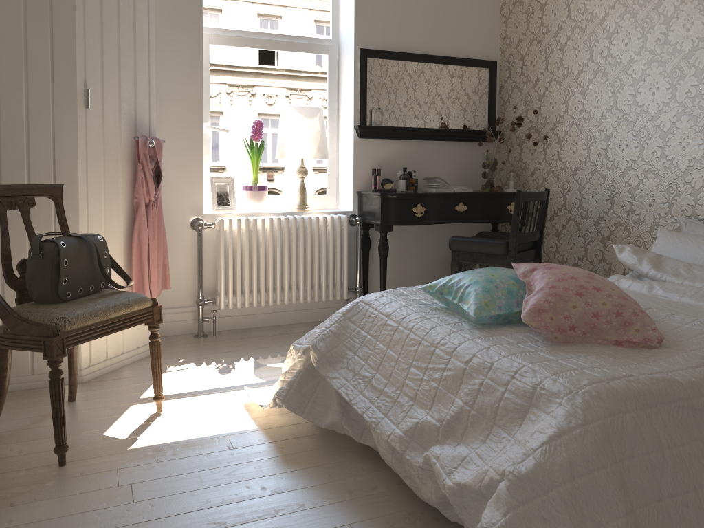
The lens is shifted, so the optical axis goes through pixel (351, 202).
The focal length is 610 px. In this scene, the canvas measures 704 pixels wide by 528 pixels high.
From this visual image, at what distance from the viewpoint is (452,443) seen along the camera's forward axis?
1470mm

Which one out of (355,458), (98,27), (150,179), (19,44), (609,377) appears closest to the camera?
(609,377)

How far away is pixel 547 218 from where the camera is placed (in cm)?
388

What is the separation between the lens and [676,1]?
9.88ft

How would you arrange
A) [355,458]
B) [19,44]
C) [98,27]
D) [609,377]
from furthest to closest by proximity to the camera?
[98,27], [19,44], [355,458], [609,377]

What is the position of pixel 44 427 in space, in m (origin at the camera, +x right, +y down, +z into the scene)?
(-1.13, 0.83, 2.23)

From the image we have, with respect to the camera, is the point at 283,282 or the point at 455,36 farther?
the point at 455,36

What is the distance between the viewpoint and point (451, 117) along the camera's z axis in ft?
13.7

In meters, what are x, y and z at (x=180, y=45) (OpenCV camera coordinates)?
(-0.97, -0.89, 3.44)

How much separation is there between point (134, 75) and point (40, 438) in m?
1.69

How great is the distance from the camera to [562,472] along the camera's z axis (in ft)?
3.62

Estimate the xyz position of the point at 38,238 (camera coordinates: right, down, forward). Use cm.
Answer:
(-108, 12, 209)

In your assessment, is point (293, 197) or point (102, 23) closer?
point (102, 23)

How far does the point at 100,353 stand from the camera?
2.82 m

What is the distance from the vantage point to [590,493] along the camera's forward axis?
1.09 m

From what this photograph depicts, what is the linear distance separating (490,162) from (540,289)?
2.42 m

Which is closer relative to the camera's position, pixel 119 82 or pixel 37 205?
pixel 37 205

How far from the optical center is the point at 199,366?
2948 millimetres

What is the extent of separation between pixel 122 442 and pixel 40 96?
1.48m

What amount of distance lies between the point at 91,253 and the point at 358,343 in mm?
1041

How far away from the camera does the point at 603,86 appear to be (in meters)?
3.44

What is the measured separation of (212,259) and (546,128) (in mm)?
2238

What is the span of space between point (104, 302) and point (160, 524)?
0.83 m
